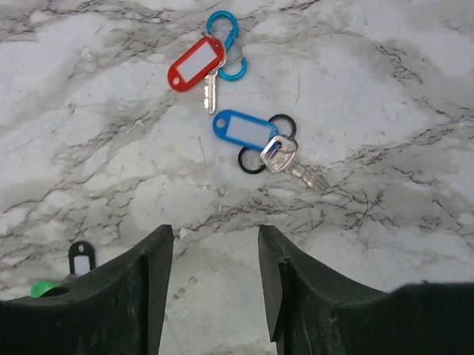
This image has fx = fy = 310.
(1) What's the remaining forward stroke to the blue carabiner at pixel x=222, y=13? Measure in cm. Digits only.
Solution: 16.5
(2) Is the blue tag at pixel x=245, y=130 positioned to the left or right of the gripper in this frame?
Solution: right
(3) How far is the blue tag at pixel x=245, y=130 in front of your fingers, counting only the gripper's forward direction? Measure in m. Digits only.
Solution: 0.092
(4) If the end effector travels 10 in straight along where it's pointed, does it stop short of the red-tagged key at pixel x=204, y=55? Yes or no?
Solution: No.
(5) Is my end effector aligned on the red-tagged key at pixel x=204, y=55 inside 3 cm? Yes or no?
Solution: Yes.
